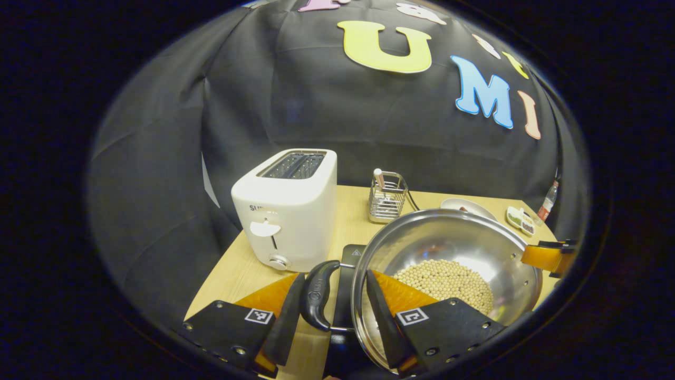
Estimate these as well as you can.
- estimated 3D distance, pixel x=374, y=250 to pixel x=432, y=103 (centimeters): 57
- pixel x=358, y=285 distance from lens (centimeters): 12
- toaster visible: YES
